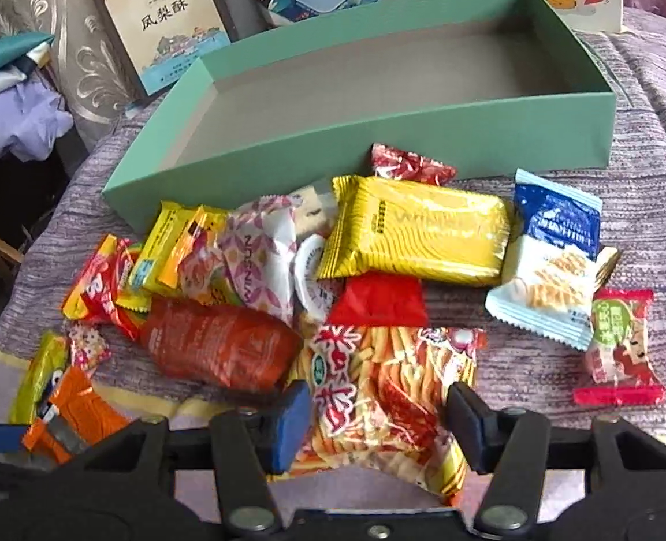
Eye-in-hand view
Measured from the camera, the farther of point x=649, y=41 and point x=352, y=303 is point x=649, y=41.
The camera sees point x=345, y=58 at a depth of 419 mm.
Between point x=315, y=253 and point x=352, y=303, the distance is 32 mm.
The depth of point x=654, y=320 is 166 mm.
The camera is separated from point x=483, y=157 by 240 mm.
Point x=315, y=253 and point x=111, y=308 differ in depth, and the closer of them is point x=315, y=253.
